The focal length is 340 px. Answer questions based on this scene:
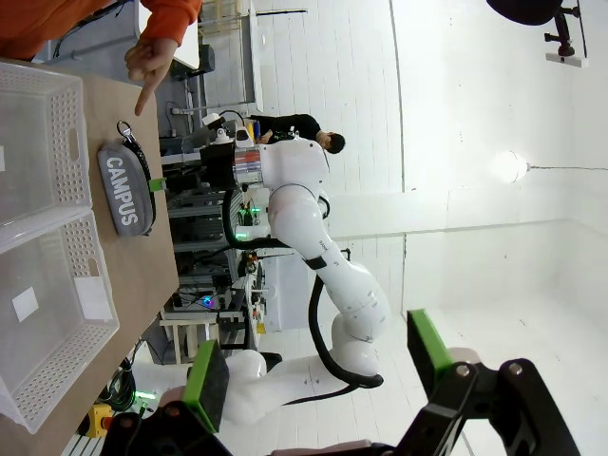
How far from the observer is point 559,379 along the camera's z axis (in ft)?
8.153

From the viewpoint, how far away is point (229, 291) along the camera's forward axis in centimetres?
254.5

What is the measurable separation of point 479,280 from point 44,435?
15.324 feet

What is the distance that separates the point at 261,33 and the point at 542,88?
138.97 inches

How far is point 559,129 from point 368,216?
2879 mm

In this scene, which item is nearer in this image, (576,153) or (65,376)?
(65,376)

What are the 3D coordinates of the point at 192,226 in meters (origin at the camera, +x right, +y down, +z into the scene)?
(-0.799, -0.068, 2.552)

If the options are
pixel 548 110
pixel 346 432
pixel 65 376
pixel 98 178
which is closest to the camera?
pixel 65 376

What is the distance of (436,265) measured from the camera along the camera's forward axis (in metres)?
4.073

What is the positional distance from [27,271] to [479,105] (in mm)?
4286

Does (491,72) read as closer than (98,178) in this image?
No

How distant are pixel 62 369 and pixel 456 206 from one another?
4.172m

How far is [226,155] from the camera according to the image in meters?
0.632

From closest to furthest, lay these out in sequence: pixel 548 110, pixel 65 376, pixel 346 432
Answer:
pixel 65 376, pixel 346 432, pixel 548 110

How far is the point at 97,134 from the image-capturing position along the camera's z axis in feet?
1.956

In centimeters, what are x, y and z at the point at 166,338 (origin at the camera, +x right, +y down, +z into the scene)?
(-103.9, 82.3, 253.7)

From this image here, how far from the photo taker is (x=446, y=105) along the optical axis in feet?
11.532

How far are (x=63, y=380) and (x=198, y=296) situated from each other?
2153mm

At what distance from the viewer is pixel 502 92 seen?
3381mm

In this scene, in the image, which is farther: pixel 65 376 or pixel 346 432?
pixel 346 432

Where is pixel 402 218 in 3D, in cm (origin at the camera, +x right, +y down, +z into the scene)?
(124.7, -20.7, 394.6)

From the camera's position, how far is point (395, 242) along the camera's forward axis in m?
3.940

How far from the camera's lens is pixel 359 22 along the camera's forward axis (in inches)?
129.98
